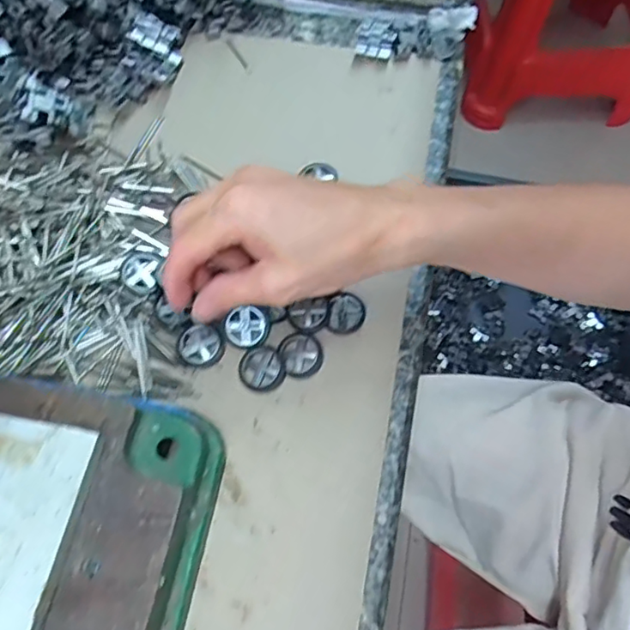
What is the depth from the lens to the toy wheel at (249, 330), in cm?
34.5
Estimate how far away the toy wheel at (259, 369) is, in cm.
33.7
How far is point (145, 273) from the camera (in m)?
0.353
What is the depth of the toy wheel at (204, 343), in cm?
34.3
